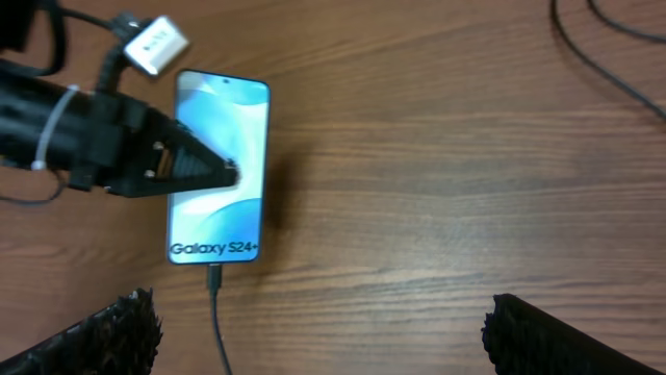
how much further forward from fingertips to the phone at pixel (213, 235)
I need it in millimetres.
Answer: Around 166 mm to go.
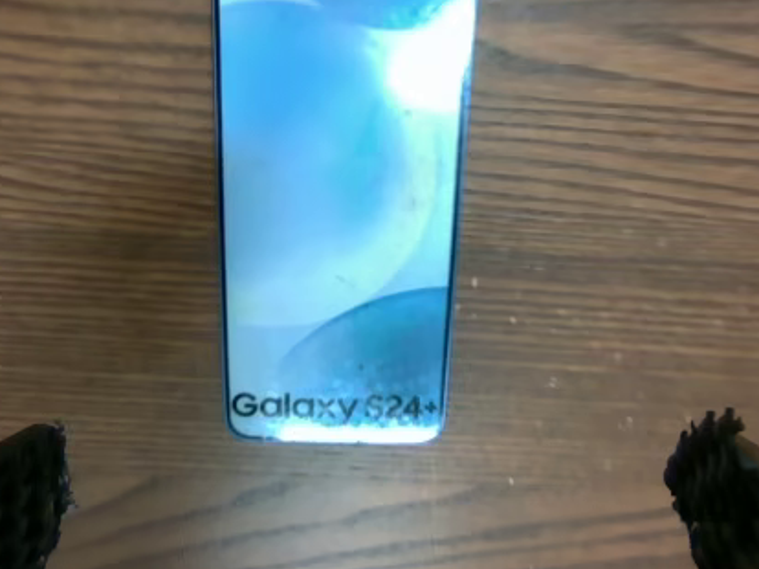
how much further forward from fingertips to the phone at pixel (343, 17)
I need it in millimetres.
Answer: Around 112 mm to go.
